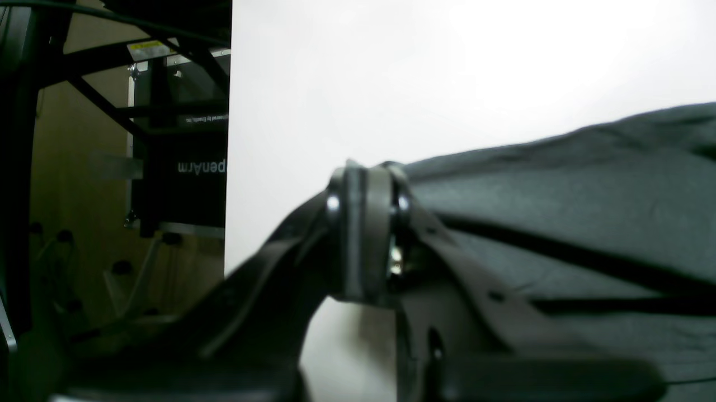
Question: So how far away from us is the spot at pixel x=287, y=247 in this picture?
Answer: About 2.9 in.

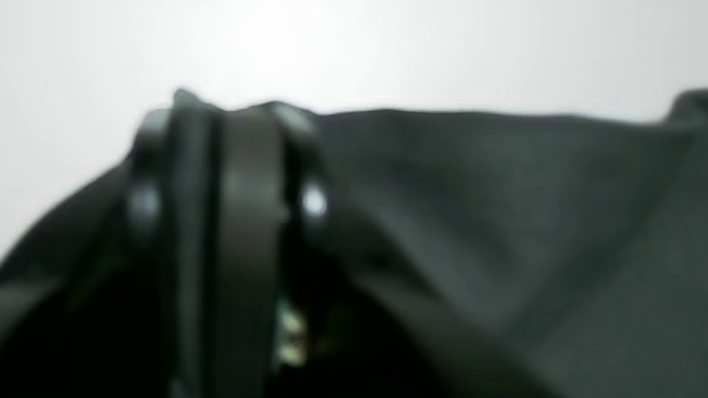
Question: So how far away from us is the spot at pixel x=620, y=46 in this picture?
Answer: About 6.3 in.

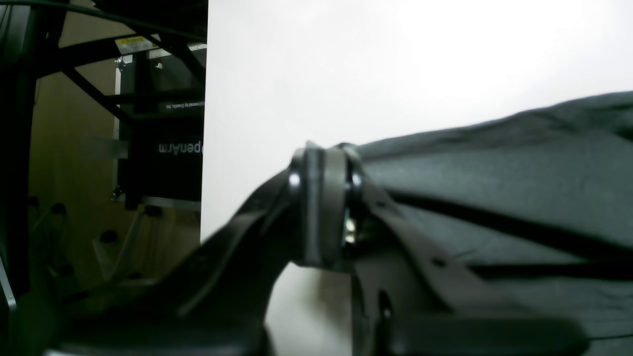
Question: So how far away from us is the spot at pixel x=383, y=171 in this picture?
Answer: About 6.5 in.

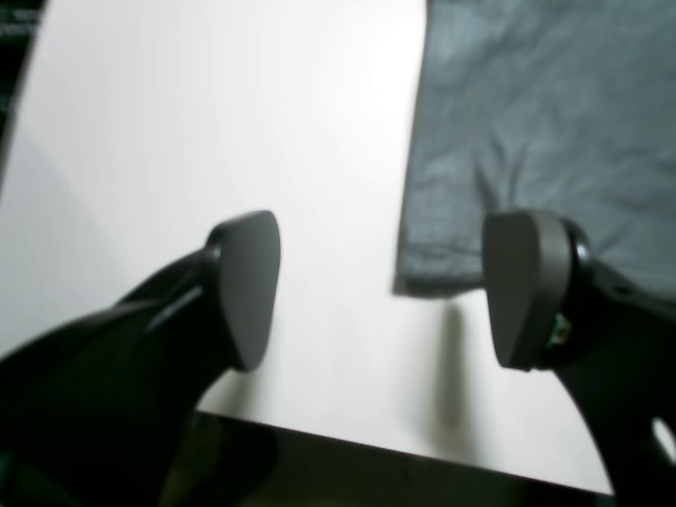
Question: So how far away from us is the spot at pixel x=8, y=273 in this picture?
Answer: About 7.6 in.

